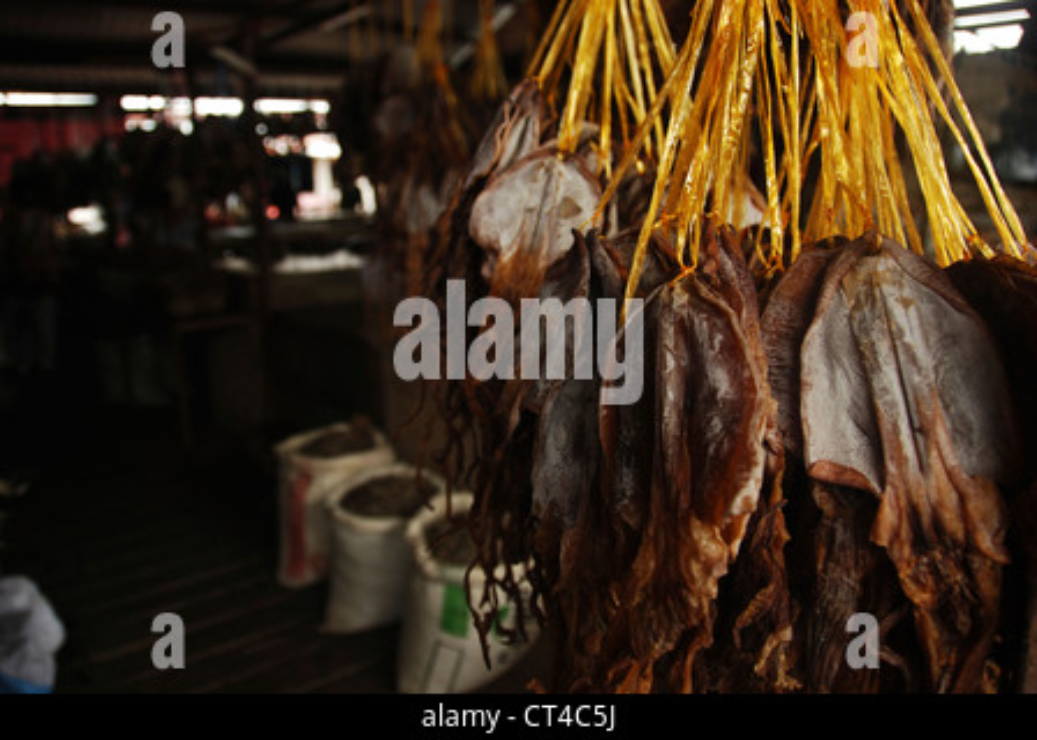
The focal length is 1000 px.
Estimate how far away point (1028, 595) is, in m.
1.207
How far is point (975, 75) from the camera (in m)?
2.024
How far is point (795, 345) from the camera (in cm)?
123.8
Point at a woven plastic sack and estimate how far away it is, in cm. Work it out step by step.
Location: (447, 620)
Edges: (434, 502), (461, 692)
Size in the image = sqrt((461 - 434)^2 + (692 - 502)^2) = 192 px
Real size: about 55.0 cm
Depth = focal length * real size / size in the image = 1000 * 55.0 / 192 = 286.5 cm
